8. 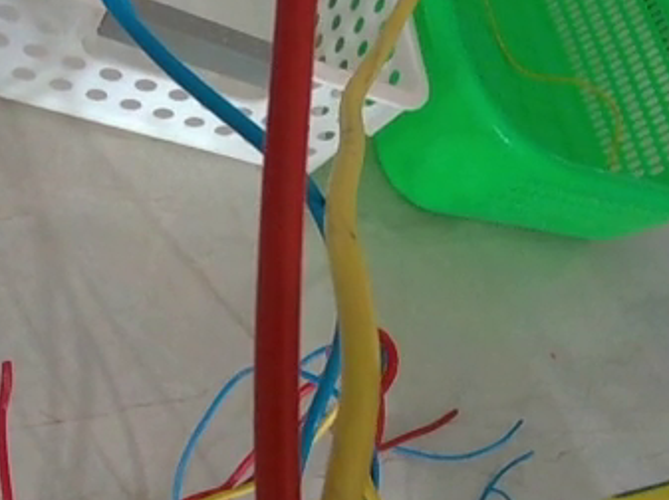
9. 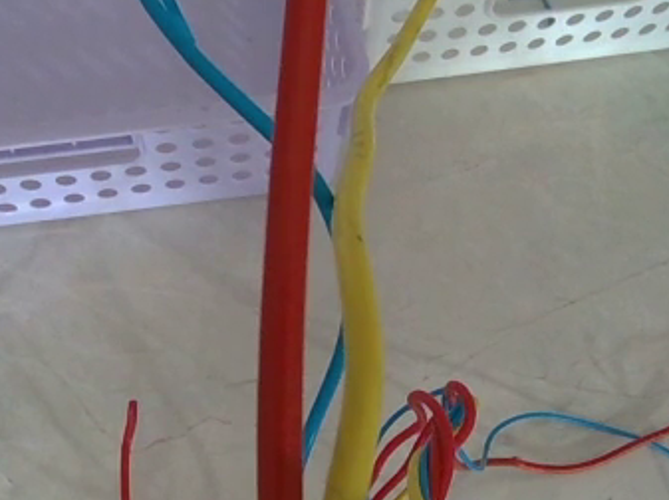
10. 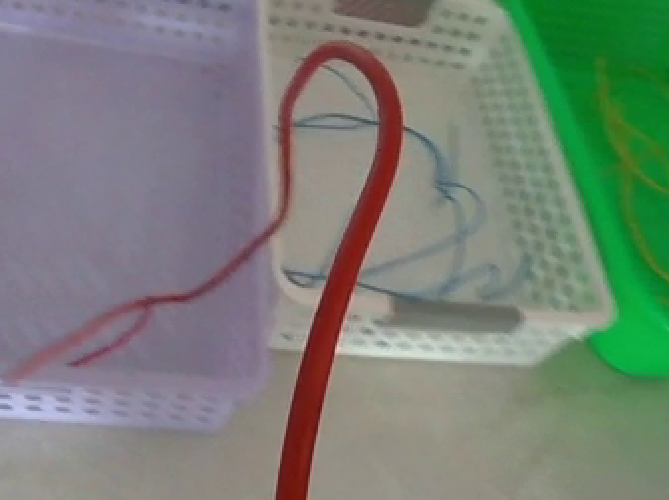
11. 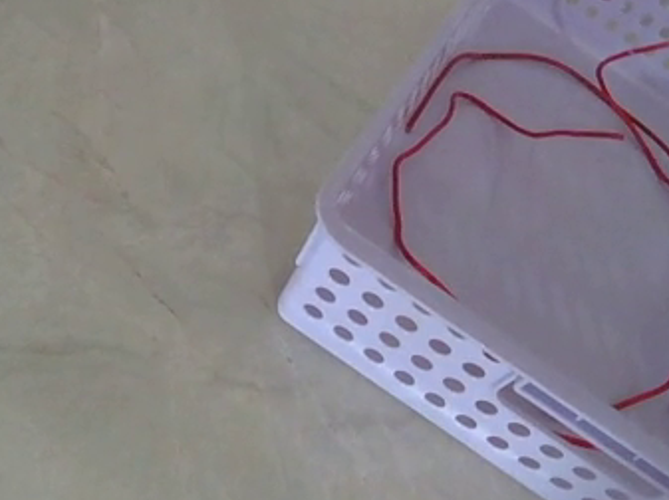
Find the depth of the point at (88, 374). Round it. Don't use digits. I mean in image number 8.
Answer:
twenty-eight centimetres
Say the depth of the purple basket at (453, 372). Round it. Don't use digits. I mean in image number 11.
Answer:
twenty-nine centimetres
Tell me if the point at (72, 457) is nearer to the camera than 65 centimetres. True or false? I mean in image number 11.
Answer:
true
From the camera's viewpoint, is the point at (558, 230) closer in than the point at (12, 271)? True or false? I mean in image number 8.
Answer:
false
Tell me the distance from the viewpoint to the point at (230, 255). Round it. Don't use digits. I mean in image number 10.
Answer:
fifty-one centimetres
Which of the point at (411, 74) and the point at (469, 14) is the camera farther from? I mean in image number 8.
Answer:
the point at (469, 14)
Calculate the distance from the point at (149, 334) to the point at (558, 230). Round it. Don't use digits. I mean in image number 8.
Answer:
twenty-seven centimetres
